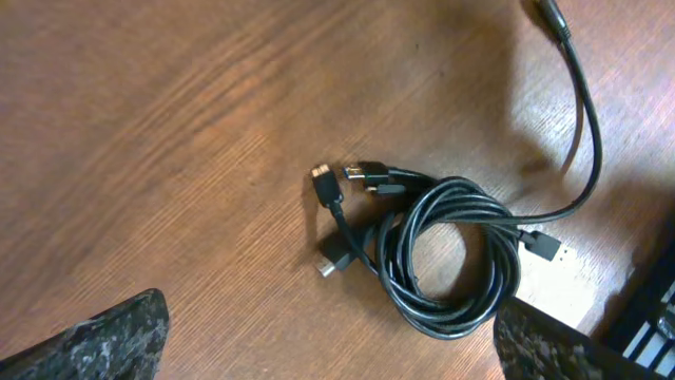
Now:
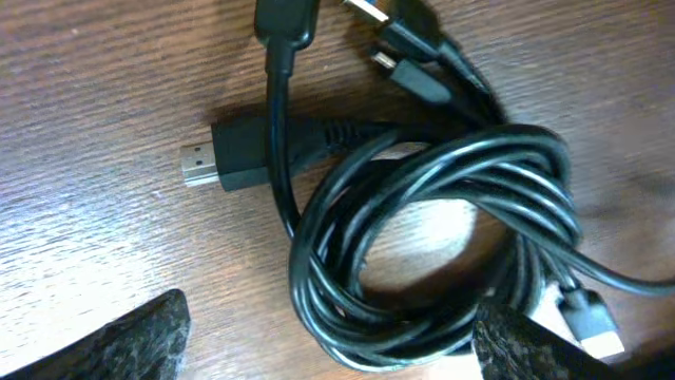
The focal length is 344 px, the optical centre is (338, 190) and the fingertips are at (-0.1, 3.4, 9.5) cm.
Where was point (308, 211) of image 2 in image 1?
[377, 257]
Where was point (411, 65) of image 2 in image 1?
[383, 185]
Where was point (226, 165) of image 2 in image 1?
[335, 258]
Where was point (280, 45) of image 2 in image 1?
[333, 204]
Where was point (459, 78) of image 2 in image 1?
[404, 178]
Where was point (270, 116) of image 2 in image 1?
[343, 230]
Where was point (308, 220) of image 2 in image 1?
[379, 260]
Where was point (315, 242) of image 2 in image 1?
[387, 271]
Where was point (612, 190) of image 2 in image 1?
[517, 180]
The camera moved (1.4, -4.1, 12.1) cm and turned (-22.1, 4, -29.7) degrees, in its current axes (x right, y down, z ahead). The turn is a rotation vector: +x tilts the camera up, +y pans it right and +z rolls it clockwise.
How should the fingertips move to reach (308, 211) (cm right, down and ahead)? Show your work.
In image 1: (377, 257)
Lens distortion: small
Without the rotation = (377, 257) rotated by (22.1, -4, 29.7) degrees = (349, 133)
Shift in y = 133 - 211 = -78 px
Pixels from centre = 133 - 190 = -57 px
Depth = (focal length * move down - pixels from centre * move ahead) / shift = (344 * (-4.1) - (-57) * 12.1) / (-78) = (-1410.4 - (-689.7)) / (-78) = -720.7 / (-78) = 9.2 cm
Right of the camera = (x - centre x) * depth / focal length = (308 - 338) * 9.2 / 344 = -0.8 cm
Down from the camera = (y - centre y) * depth / focal length = (211 - 190) * 9.2 / 344 = 0.6 cm
Offset = (right, down, depth) - fingertips = (-0.8, 0.6, 9.2) - (-0.1, 3.4, 9.5) = (-0.7, -2.8, -0.3) cm
Between the fingers? no
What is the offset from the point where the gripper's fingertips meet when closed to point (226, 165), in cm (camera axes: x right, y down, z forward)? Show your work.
In image 1: (335, 258)
Lens distortion: small
Without the rotation = (335, 258) rotated by (22.1, -4, 29.7) degrees = (312, 113)
Shift in x = 312 - 226 = 86 px
Pixels from centre = 312 - 338 = -26 px
Depth = (focal length * move right - pixels from centre * move ahead) / shift = (344 * 1.4 - (-26) * 12.1) / 86 = (481.6 - (-314.6)) / 86 = 796.2 / 86 = 9.3 cm
Right of the camera = (x - centre x) * depth / focal length = (226 - 338) * 9.3 / 344 = -3.0 cm
Down from the camera = (y - centre y) * depth / focal length = (165 - 190) * 9.3 / 344 = -0.7 cm
Offset = (right, down, depth) - fingertips = (-3.0, -0.7, 9.3) - (-0.1, 3.4, 9.5) = (-2.9, -4.1, -0.2) cm
Between the fingers? no
